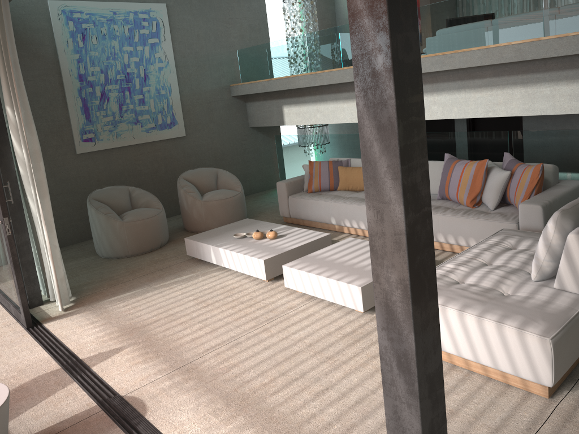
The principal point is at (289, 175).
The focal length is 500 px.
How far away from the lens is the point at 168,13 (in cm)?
775

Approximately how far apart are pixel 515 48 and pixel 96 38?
5390mm

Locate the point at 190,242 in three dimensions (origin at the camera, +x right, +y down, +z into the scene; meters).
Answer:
(-1.11, 0.75, 5.58)

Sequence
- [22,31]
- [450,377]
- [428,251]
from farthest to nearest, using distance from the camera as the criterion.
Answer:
[22,31], [450,377], [428,251]

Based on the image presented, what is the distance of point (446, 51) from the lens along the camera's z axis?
570 cm

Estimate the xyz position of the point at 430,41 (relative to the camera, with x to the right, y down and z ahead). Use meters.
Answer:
(1.64, -1.56, 5.84)

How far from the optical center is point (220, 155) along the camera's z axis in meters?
8.51

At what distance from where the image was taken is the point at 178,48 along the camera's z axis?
789 centimetres

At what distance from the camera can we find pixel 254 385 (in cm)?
306

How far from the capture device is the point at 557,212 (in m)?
2.96

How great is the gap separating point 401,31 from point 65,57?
6.57 metres

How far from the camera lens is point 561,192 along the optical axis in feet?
14.6

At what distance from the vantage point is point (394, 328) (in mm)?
1340

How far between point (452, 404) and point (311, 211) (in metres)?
3.72

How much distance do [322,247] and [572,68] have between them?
3.01 metres

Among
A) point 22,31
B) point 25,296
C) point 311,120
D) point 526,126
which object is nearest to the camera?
point 25,296

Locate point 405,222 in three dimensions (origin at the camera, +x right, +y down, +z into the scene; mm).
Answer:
(288, 118, 1245)

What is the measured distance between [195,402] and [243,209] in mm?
4107

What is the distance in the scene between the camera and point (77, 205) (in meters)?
6.96

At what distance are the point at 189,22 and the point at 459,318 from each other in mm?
6599

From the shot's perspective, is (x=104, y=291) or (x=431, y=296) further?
(x=104, y=291)

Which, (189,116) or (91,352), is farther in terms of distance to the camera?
(189,116)

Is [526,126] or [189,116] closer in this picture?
[526,126]
